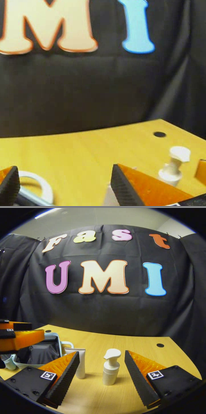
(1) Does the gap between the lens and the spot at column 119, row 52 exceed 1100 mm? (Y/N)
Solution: N.
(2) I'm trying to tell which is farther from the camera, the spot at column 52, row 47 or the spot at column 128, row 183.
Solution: The spot at column 52, row 47.
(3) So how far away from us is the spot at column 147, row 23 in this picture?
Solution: 677 mm.
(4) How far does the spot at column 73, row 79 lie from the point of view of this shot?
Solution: 609 mm.
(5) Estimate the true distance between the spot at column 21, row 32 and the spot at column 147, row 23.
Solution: 498 mm.
